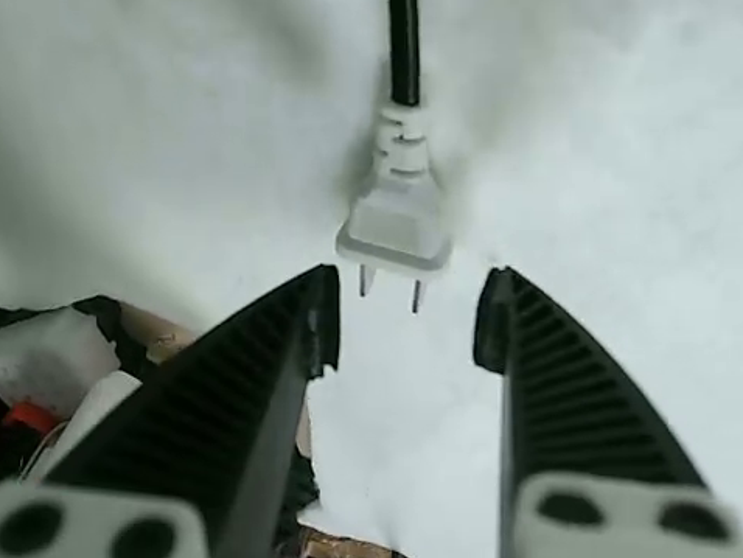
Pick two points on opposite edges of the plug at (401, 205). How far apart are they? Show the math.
Physical size ≈ 1.8 cm
Edge pixels: (359, 191), (444, 220)
Apparent size = √((444 - 359)² + (220 - 191)²) = 90 px
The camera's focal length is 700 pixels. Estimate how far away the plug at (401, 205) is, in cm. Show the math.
Distance = focal length × physical size / apparent size = 700 × 1.8 / 90 = 14.0 cm
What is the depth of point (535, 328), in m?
0.11
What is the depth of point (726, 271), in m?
0.13
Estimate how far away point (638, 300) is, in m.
0.14
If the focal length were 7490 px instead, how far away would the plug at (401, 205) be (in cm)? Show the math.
Distance = focal length × physical size / apparent size = 7490 × 1.8 / 90 = 149.8 cm
